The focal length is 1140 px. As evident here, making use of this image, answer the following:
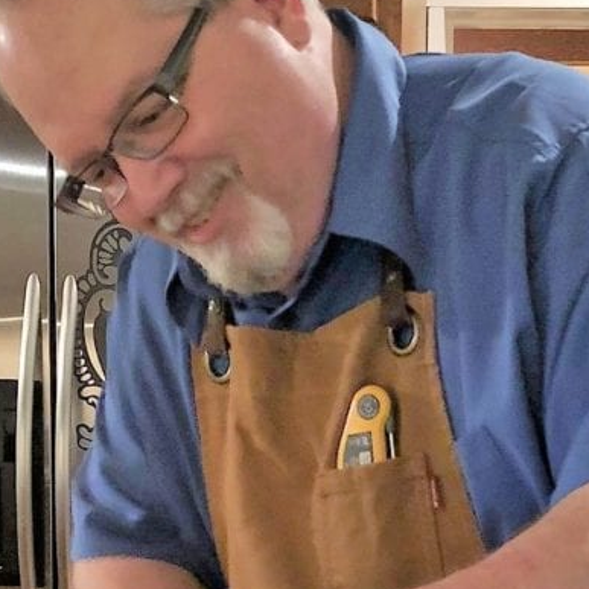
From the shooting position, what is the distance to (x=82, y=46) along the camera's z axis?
0.68 metres

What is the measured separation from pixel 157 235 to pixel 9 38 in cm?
16

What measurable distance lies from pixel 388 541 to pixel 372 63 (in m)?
0.33

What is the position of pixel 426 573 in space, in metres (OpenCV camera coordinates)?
(0.09, 0.19, 0.77)

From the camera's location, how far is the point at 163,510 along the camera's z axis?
86 centimetres

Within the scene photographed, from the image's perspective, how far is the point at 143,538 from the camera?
2.80 ft

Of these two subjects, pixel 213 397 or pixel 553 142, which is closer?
pixel 553 142

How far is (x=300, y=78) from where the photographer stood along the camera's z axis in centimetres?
77

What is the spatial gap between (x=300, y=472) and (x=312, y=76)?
0.91ft

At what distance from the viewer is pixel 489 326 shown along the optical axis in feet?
2.34

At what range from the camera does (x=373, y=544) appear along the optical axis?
0.77 meters

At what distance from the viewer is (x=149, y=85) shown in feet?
2.29

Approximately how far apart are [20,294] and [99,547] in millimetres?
852

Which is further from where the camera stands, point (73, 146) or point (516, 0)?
point (516, 0)

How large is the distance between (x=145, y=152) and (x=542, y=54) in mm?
2667

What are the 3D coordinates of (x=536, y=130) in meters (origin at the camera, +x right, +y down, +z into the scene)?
(0.15, -0.10, 0.71)

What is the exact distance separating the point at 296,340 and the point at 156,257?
0.16 m

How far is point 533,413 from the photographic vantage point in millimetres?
696

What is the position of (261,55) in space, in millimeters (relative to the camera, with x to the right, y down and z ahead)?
(-22, -156, 742)

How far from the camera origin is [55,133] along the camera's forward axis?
0.72 meters

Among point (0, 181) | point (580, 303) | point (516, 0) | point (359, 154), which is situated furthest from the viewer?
point (516, 0)

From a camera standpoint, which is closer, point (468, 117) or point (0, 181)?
point (468, 117)

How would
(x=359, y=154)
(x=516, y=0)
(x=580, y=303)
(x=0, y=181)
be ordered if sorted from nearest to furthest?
(x=580, y=303), (x=359, y=154), (x=0, y=181), (x=516, y=0)
